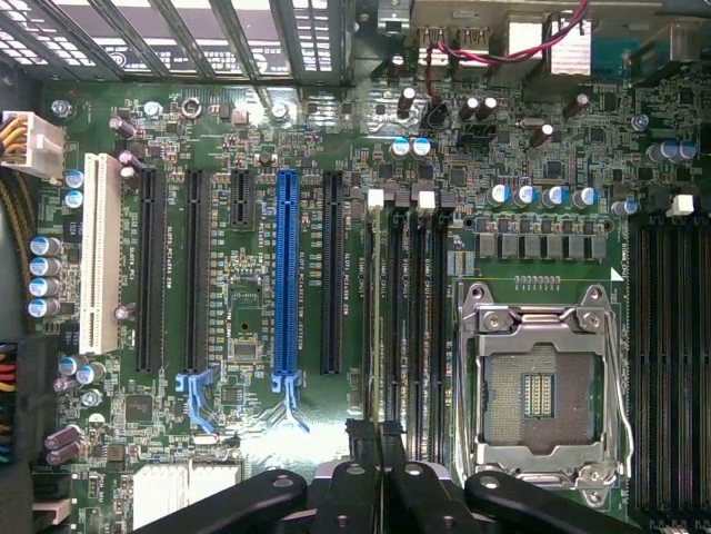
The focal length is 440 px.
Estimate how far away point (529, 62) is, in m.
0.18
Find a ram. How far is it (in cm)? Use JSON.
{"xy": [377, 318], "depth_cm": 19.7}
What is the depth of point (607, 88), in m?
0.21
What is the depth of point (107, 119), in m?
0.20
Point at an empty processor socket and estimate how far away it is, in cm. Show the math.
Pixel: (539, 391)
Edges: (539, 344), (539, 453)
Size in pixels = 453 − 344 = 109 px
Actual size ≈ 5.0 cm
Distance from the camera = focal length × actual size ÷ size in pixels = 440 × 5.0 ÷ 109 = 20.2 cm
